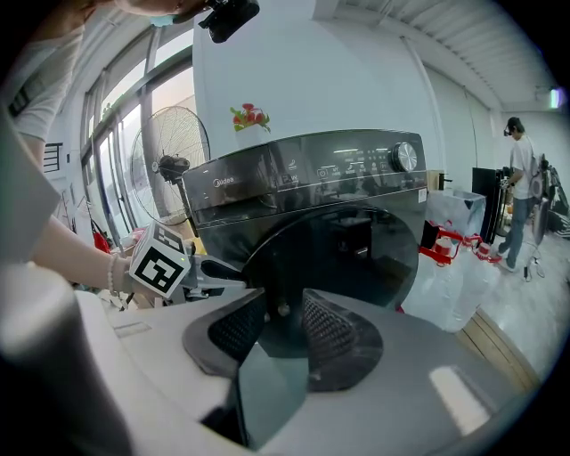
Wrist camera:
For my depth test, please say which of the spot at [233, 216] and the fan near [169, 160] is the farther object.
The fan near [169, 160]
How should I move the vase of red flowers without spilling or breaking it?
Hold the vase, keep it upright.
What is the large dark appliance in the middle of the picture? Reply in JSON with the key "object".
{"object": "front-loading washing machine"}
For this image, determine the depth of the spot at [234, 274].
~267 mm
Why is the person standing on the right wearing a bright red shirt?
The person on the right is actually wearing a white or light-coloured shirt, not a red one.
